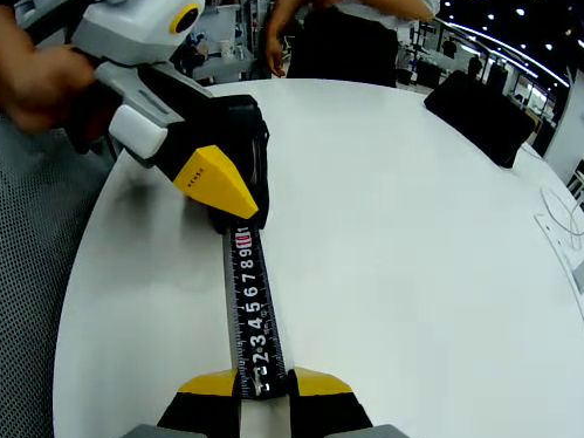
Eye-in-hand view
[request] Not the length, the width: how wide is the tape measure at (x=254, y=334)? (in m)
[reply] 0.025 m
